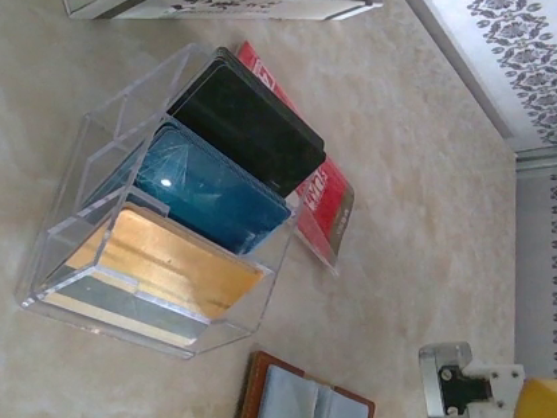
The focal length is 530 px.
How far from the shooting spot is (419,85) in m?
0.584

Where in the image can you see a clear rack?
(94, 172)

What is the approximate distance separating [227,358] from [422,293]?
292mm

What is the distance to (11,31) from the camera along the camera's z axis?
0.724 ft

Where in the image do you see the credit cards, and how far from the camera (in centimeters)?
[188,266], 23.7 centimeters

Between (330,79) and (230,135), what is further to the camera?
(330,79)

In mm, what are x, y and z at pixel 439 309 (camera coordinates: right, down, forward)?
(173, 108, 578)

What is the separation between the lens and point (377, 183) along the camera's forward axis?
487 mm

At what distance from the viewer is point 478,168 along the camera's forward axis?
728 millimetres

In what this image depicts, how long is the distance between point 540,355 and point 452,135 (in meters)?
0.416

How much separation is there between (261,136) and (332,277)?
0.189m

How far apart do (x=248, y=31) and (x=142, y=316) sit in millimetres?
205

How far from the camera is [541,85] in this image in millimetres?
758

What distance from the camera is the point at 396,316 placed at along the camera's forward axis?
496 millimetres

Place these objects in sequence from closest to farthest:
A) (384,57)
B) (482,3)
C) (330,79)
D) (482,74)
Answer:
(330,79)
(384,57)
(482,3)
(482,74)

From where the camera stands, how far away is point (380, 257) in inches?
18.81

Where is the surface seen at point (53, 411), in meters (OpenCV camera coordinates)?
(-0.098, 0.088, 0.222)

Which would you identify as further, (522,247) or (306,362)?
(522,247)

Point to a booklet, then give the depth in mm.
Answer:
(325,200), 398 mm

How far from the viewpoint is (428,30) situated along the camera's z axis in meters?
0.637
